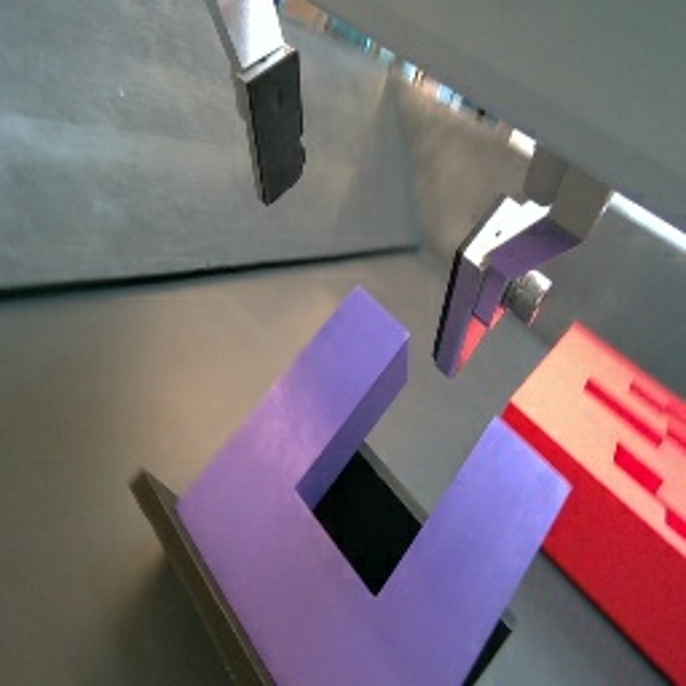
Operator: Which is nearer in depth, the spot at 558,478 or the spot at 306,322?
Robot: the spot at 558,478
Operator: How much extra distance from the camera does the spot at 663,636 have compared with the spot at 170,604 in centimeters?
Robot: 7 cm
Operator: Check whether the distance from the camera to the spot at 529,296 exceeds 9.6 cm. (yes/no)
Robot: yes
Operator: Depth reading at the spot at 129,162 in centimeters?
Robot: 29 cm
